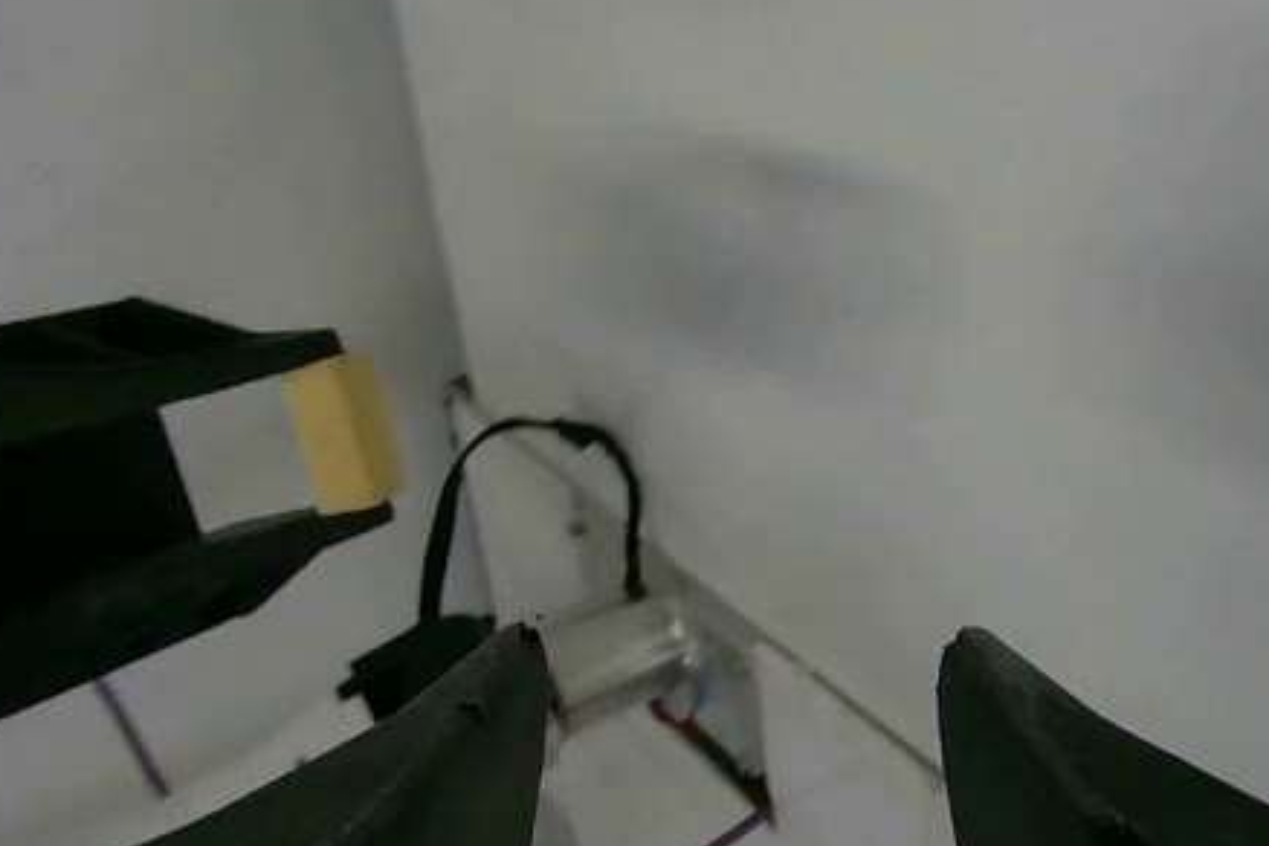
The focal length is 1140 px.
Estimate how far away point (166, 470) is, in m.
0.28
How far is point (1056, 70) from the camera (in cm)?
30.0
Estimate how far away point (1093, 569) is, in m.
0.35
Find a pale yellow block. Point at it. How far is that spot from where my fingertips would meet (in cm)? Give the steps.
Where the fingertips would meet: pixel (744, 643), depth: about 14.9 cm
Pale yellow block: pixel (334, 398), depth: about 22.9 cm
Forward = object depth - fingertip depth = 22.9 - 14.9 = 8.0 cm
Right of the fingertips: about -8.4 cm
Down from the fingertips: about -3.8 cm
Total distance = sqrt(forward^2 + right^2 + down^2) = sqrt(8.0^2 + (-8.4)^2 + (-3.8)^2) = 12.2 cm
